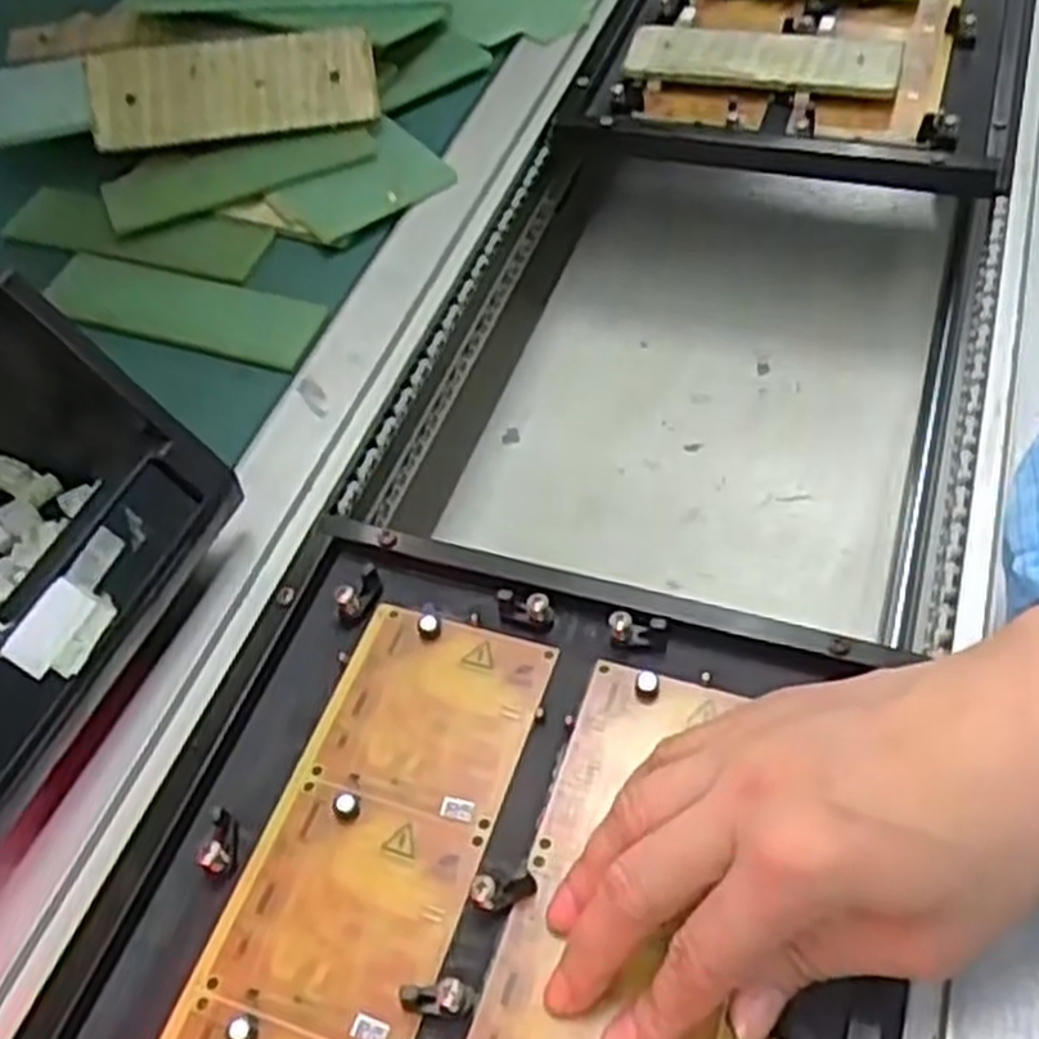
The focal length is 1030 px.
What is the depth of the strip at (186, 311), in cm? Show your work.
Edges: (52, 279), (312, 339)
Actual size ≈ 12.8 cm
Size in the image = sqrt((312 - 52)^2 + (339 - 279)^2) = 267 px
Depth = focal length * actual size / size in the image = 1030 * 12.8 / 267 = 49.4 cm
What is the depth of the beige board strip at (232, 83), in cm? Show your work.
Edges: (88, 103), (376, 74)
Actual size ≈ 15.0 cm
Size in the image = sqrt((376 - 88)^2 + (103 - 74)^2) = 289 px
Depth = focal length * actual size / size in the image = 1030 * 15.0 / 289 = 53.5 cm
